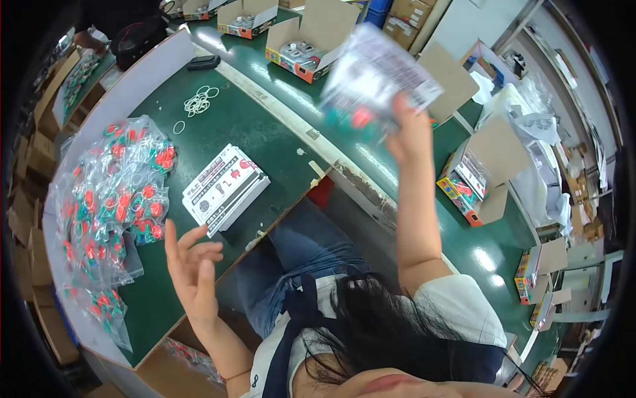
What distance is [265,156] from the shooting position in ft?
1.31

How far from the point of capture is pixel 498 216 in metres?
0.34

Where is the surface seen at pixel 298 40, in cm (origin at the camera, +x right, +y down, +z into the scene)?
(-5.7, -47.5, 47.9)

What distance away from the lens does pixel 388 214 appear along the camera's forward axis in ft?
1.32

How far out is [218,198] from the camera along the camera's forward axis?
1.016 feet

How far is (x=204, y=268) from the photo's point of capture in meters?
0.19

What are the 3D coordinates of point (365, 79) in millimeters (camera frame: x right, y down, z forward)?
(52, -130, 193)

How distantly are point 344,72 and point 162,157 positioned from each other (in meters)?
0.42

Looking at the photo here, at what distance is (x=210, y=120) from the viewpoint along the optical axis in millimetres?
414

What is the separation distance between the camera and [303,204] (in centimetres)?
60.3

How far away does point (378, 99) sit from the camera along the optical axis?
0.21m

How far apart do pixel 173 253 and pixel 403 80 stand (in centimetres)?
32.7

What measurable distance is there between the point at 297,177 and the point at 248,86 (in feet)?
0.91

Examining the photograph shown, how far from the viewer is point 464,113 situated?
1.697ft

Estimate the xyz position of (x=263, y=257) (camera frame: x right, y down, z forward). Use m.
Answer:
(-0.182, 0.201, 0.654)
